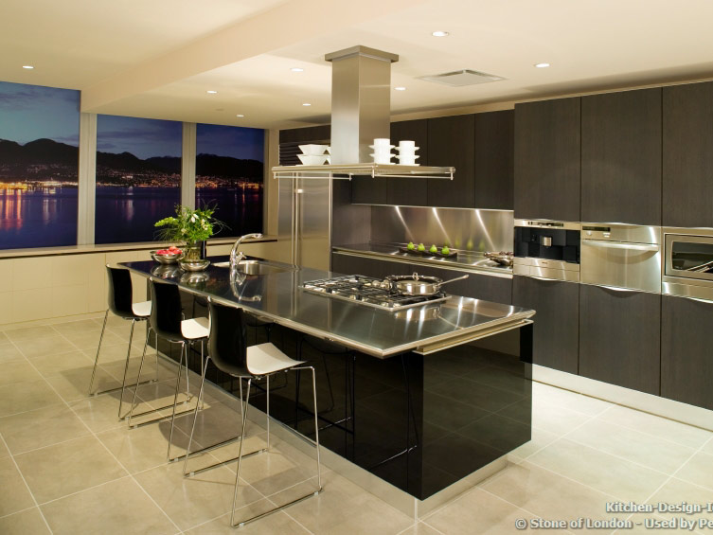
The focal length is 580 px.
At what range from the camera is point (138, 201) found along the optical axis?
7.74 m

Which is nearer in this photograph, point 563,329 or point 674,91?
point 674,91

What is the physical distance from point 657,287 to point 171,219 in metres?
3.91

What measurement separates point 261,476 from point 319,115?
4567 millimetres

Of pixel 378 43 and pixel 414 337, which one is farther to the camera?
pixel 378 43

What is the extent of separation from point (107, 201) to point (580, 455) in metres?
6.37

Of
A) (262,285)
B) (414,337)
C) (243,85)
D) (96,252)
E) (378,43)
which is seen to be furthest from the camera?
(96,252)

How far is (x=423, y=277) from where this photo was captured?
12.9ft

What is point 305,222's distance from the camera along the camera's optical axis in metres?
7.26

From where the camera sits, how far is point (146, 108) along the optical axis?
21.2 feet

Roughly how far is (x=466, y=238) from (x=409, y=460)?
382 cm

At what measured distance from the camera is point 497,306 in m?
3.54

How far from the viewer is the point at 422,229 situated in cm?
681

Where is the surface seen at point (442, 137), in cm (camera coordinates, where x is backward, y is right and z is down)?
(-586, 87, -131)

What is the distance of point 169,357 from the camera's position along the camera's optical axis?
523cm

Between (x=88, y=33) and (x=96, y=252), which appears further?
(x=96, y=252)

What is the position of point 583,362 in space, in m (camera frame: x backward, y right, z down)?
(-4.54, 1.80, 0.75)

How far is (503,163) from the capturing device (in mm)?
5348

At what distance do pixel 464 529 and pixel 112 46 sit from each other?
4.25 metres

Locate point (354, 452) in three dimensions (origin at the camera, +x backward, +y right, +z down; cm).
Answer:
(-315, -1, 100)

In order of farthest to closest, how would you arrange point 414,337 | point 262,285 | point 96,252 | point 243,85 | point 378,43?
point 96,252
point 243,85
point 262,285
point 378,43
point 414,337

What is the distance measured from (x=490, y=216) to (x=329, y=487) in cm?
371

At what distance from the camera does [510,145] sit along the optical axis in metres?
5.27
